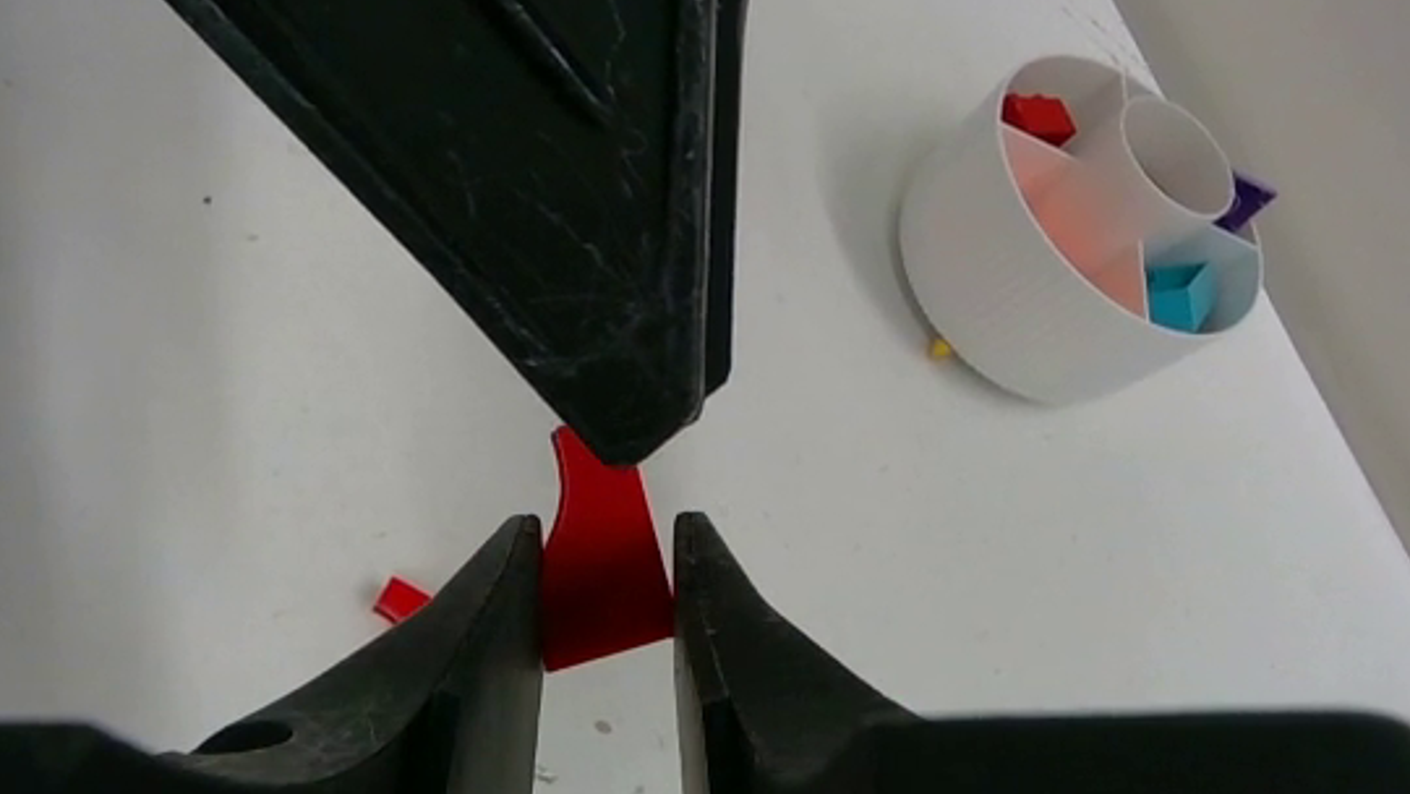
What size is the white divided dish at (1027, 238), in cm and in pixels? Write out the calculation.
Physical size ~ 14.2 cm
Opposite edges: (964, 359), (1197, 126)
Apparent size = sqrt((1197 - 964)**2 + (359 - 126)**2) = 330 px
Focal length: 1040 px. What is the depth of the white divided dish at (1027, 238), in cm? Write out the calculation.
Distance = focal length * physical size / apparent size = 1040 * 14.2 / 330 = 44.8 cm
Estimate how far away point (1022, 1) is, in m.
0.658
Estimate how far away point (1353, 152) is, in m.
0.608
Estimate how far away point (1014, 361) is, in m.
0.461
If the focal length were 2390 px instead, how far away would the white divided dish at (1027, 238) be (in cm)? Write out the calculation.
Distance = focal length * physical size / apparent size = 2390 * 14.2 / 330 = 102.8 cm
